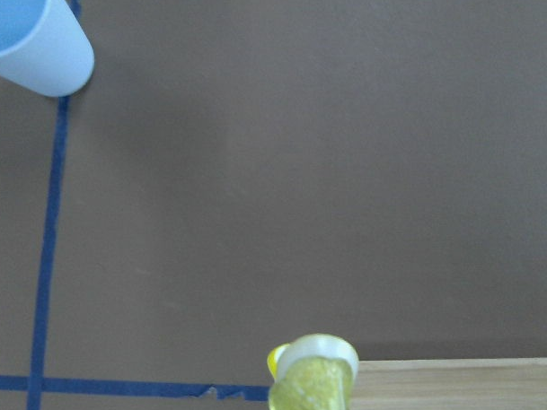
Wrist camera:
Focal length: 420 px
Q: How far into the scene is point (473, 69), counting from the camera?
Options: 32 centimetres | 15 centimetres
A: 32 centimetres
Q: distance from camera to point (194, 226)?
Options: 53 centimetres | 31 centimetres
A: 31 centimetres
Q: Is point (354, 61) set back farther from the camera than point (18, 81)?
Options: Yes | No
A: Yes
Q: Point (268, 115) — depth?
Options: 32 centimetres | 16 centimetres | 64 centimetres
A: 32 centimetres
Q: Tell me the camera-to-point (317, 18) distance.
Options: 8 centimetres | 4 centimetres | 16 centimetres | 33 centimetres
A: 33 centimetres
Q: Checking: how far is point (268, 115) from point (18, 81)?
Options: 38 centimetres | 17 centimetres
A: 17 centimetres
